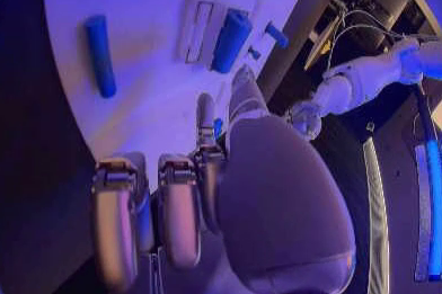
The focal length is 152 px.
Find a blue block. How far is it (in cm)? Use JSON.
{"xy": [230, 38], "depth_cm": 14.8}
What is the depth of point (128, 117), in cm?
13.7
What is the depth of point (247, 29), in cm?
14.5
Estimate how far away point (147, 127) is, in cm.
17.7
